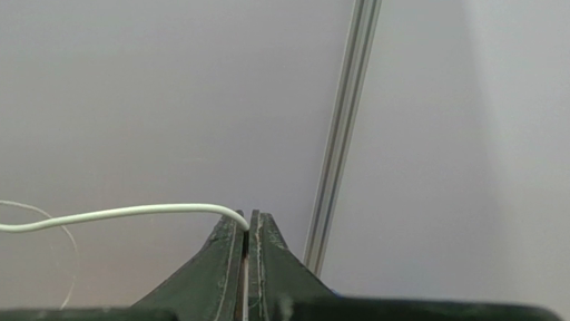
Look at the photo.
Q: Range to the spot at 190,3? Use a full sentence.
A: The spot at 190,3 appears at a camera distance of 658 mm.
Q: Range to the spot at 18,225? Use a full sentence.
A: The spot at 18,225 appears at a camera distance of 644 mm.
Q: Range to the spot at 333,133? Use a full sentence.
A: The spot at 333,133 appears at a camera distance of 928 mm.
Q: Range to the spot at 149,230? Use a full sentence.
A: The spot at 149,230 appears at a camera distance of 778 mm.
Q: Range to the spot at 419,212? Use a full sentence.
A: The spot at 419,212 appears at a camera distance of 822 mm.
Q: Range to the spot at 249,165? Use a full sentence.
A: The spot at 249,165 appears at a camera distance of 849 mm.
